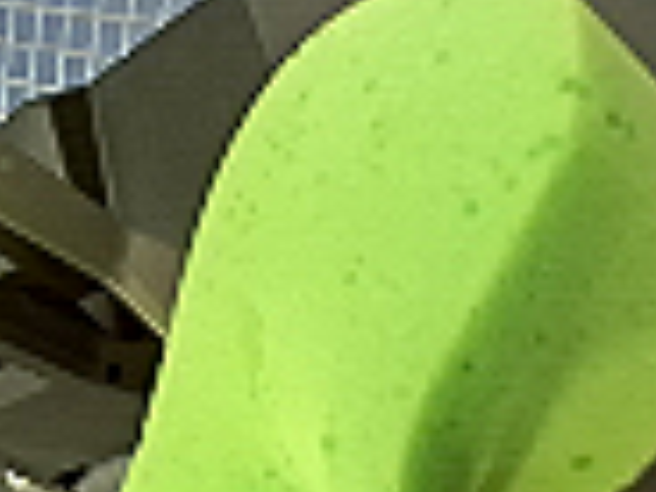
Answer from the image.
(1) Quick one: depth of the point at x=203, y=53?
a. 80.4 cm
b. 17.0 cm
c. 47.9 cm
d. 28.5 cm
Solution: c
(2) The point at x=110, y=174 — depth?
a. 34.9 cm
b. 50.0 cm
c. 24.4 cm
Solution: b
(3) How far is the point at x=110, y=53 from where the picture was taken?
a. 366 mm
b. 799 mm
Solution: b
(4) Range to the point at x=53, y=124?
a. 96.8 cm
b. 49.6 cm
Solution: b
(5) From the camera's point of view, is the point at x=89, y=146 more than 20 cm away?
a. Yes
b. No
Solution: a
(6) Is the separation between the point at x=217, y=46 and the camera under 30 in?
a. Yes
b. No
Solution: a
